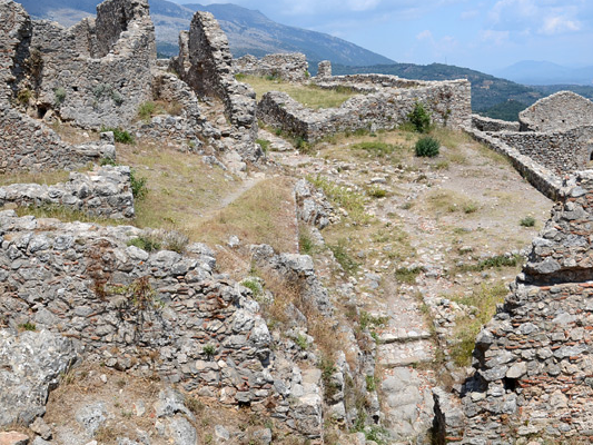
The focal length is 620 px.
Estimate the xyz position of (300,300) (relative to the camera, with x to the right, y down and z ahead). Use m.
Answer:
(0.08, 1.37, 10.91)

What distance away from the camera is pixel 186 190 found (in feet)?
48.6

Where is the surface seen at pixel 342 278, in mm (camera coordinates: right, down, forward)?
(1076, 1313, 14503)

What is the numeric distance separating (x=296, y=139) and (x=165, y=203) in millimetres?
11760

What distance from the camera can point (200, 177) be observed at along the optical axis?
16.1 meters

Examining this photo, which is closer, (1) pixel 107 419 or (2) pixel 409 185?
(1) pixel 107 419

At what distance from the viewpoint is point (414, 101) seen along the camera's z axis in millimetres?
26770

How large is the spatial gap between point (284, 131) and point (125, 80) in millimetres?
8094

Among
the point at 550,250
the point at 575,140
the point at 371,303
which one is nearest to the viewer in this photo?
the point at 550,250

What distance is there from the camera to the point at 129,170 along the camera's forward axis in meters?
12.7

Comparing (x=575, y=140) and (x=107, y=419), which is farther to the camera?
(x=575, y=140)

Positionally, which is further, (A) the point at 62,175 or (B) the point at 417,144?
(B) the point at 417,144

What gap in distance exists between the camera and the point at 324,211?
59.4 ft

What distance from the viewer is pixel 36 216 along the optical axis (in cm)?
981

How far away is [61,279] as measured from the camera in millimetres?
8160

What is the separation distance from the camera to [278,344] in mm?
9251

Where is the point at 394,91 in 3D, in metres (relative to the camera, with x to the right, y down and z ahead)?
(4.30, -5.73, 26.97)

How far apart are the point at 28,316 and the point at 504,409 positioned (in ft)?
22.4

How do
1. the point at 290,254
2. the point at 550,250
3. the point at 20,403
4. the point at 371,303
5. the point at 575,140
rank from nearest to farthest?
the point at 20,403 < the point at 550,250 < the point at 290,254 < the point at 371,303 < the point at 575,140

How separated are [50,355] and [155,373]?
4.42ft

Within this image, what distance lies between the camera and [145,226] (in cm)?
1132

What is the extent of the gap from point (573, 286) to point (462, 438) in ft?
9.25

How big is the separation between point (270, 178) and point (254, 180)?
0.63m
